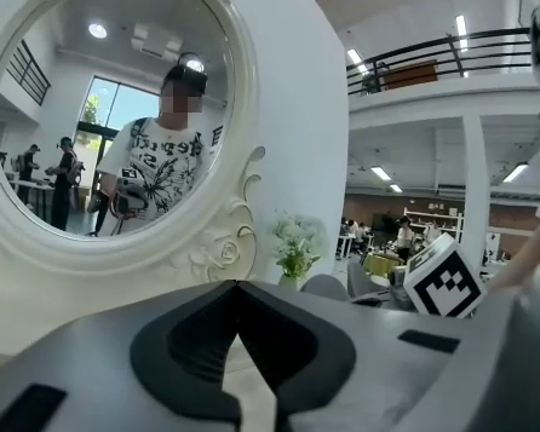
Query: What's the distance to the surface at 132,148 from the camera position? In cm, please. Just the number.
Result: 23.4
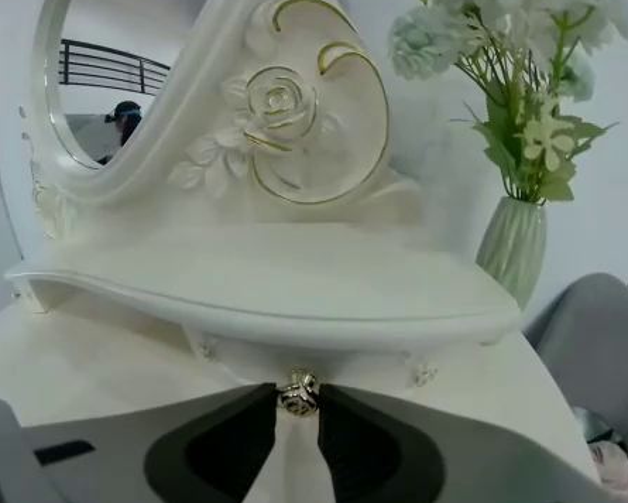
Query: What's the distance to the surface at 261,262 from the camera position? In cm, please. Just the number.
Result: 11.5
